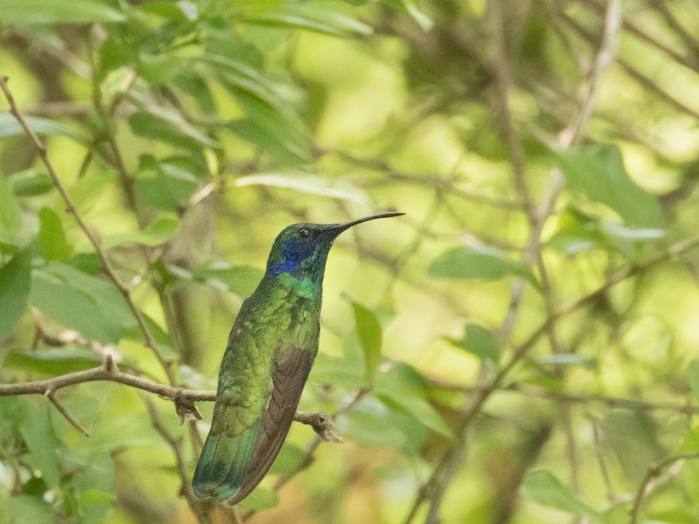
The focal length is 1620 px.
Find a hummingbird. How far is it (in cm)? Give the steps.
Pixel: (268, 364)
Endpoints: (217, 498), (317, 224)
Span in pixels = sqrt((317 - 217)^2 + (498 - 224)^2) = 292 px
Actual span: about 8.7 cm
Depth = focal length * actual span / span in pixels = 1620 * 8.7 / 292 = 48.3 cm
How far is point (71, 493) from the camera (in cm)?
68.6
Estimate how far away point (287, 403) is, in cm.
47.2
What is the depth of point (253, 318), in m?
0.50
